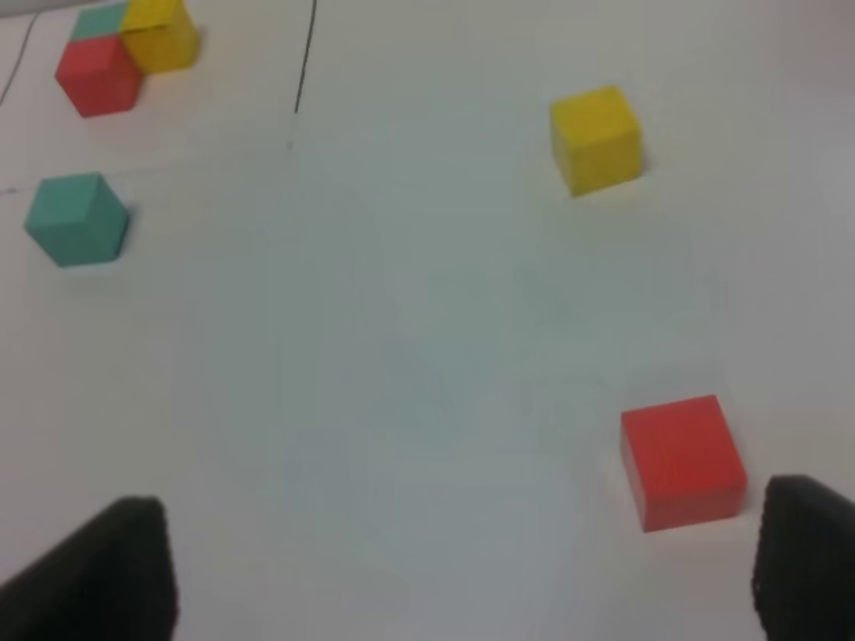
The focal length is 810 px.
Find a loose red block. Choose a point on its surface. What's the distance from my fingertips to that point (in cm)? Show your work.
Where the fingertips would meet: at (447, 524), depth: about 12.0 cm
Loose red block: at (681, 461), depth: about 30.8 cm
Forward = object depth - fingertip depth = 30.8 - 12.0 = 18.8 cm
Right of the fingertips: about 9.2 cm
Down from the fingertips: about 2.3 cm
Distance = sqrt(forward^2 + right^2 + down^2) = sqrt(18.8^2 + 9.2^2 + 2.3^2) = 21.1 cm
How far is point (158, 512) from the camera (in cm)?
11.5
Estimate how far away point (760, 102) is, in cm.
45.9
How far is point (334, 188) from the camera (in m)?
0.472
